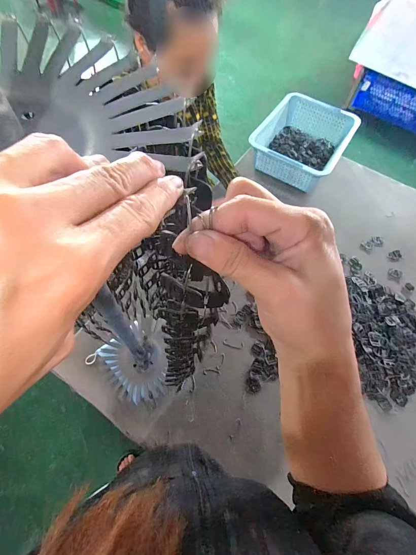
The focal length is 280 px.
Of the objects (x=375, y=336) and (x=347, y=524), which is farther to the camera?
(x=375, y=336)

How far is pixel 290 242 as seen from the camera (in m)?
0.15

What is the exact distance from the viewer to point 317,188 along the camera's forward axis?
3.439ft

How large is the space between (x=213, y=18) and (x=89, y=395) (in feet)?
2.86

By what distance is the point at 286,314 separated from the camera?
0.14 metres

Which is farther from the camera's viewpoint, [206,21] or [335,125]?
[335,125]

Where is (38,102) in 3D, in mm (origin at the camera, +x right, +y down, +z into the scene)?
(-103, -107, 172)

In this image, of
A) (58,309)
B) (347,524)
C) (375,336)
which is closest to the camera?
(58,309)

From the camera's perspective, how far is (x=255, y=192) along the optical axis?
0.16 metres

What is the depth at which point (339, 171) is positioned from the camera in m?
1.07

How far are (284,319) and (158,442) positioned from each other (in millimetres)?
635

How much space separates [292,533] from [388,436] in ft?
2.04

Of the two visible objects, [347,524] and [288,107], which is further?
[288,107]

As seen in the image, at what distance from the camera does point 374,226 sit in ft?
3.20

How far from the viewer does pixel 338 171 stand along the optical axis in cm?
107.4

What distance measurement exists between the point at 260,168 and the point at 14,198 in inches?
42.55

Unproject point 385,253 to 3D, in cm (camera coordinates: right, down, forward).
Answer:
(58.1, -7.7, 92.5)

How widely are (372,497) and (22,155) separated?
320 mm

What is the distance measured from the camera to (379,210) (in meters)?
1.02

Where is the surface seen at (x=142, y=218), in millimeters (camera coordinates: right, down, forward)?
(-25, -22, 107)

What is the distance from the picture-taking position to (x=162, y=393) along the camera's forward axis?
26.39 inches

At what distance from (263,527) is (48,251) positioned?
26.0cm

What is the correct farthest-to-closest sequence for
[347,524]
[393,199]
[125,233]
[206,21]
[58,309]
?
[393,199], [206,21], [347,524], [125,233], [58,309]
